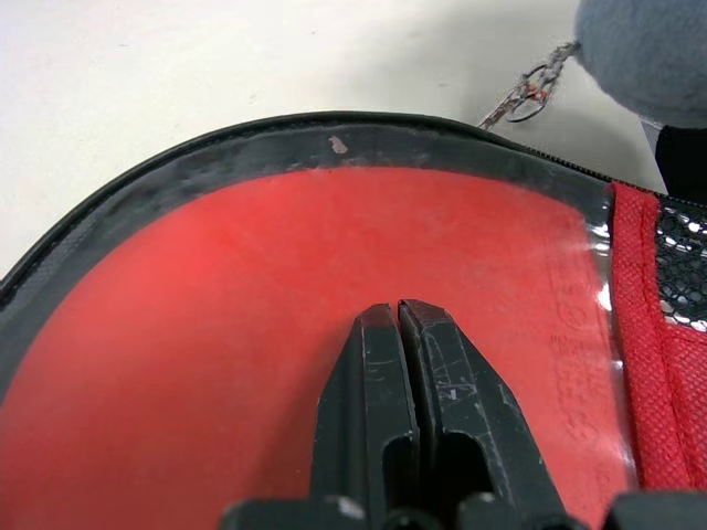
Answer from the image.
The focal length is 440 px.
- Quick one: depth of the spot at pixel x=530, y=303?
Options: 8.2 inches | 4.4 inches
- 4.4 inches
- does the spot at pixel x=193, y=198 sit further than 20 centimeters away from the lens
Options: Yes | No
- No
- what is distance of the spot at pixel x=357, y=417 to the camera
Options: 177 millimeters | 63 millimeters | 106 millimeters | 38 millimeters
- 63 millimeters
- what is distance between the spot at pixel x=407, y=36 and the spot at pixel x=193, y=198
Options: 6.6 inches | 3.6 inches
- 6.6 inches
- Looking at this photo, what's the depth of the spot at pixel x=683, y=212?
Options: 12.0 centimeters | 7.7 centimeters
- 12.0 centimeters
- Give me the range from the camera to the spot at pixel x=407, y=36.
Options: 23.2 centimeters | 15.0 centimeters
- 23.2 centimeters
